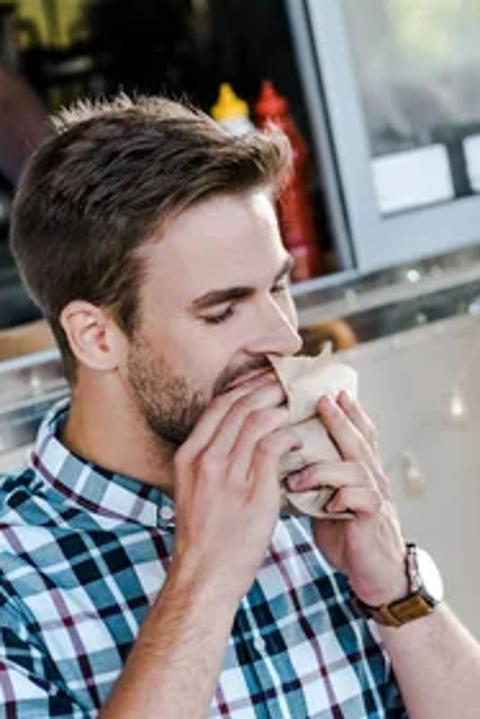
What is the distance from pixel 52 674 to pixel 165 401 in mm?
263

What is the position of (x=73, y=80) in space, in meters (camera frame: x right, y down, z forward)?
(-0.47, -0.78, 5.26)

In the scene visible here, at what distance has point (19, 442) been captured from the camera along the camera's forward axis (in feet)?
8.83

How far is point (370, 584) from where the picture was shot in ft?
5.58

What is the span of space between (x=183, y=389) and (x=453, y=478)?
176 cm

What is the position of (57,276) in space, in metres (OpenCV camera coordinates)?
(-0.17, -0.08, 1.73)

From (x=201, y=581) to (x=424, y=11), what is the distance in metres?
2.24

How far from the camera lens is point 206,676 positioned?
4.90 ft

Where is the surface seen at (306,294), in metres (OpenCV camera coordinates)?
(0.12, -0.11, 3.20)

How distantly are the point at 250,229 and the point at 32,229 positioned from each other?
207mm

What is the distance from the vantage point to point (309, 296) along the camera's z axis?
3.20 metres

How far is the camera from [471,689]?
5.68 ft

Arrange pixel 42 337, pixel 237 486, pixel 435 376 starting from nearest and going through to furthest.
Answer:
pixel 237 486, pixel 42 337, pixel 435 376

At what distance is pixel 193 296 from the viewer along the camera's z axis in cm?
168

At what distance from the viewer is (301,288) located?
3198mm

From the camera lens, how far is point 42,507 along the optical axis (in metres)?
1.71

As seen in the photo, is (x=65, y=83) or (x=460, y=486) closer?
(x=460, y=486)

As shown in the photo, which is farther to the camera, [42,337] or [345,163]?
[345,163]

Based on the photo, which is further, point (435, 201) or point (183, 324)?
point (435, 201)

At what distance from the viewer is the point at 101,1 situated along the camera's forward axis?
5.28 m

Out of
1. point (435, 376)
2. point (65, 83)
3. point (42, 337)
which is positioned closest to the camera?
point (42, 337)

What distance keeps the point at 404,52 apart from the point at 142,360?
1967mm

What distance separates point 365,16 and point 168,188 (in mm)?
1862
